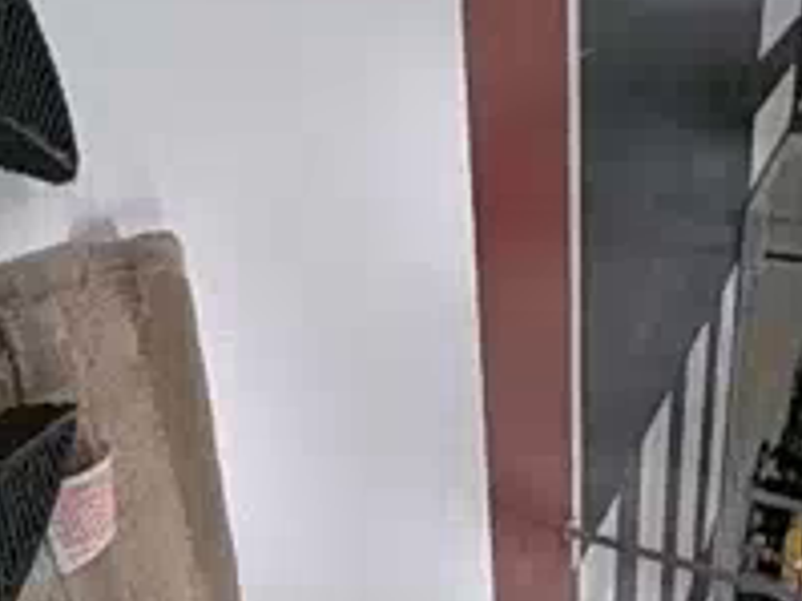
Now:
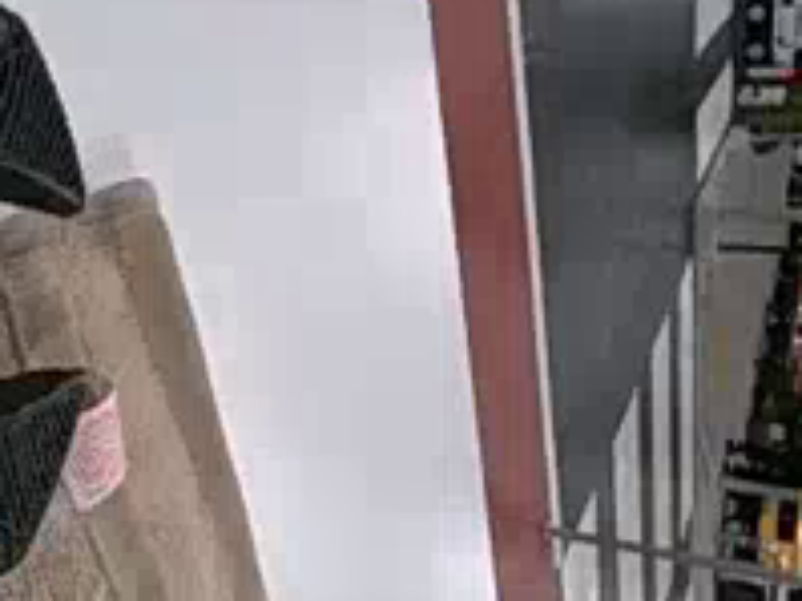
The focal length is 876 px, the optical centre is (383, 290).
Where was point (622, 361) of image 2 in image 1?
[657, 362]
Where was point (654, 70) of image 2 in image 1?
[716, 69]
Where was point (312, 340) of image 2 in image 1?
[304, 366]
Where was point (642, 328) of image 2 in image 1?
[681, 331]
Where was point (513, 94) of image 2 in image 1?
[566, 87]
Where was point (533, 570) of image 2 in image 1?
[548, 570]
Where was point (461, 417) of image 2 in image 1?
[468, 444]
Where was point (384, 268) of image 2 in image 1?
[392, 288]
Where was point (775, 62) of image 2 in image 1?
out of view
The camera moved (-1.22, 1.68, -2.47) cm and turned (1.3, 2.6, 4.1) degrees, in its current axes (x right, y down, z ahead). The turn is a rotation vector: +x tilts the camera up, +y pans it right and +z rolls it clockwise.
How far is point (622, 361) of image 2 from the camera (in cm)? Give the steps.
Match in image 1: (657, 362)
Lens distortion: small
Without the rotation = (657, 362) rotated by (-1.3, -2.6, -4.1) degrees = (620, 363)
Parallax in x = 620 − 622 = -2 px, too small to triangulate
Estimated depth ≈ 453.9 cm
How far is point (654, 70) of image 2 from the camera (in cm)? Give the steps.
Match in image 1: (716, 69)
Lens distortion: small
Without the rotation = (716, 69) rotated by (-1.3, -2.6, -4.1) degrees = (654, 72)
Parallax in y = 72 − 70 = 2 px, too small to triangulate
Estimated depth ≈ 484.3 cm
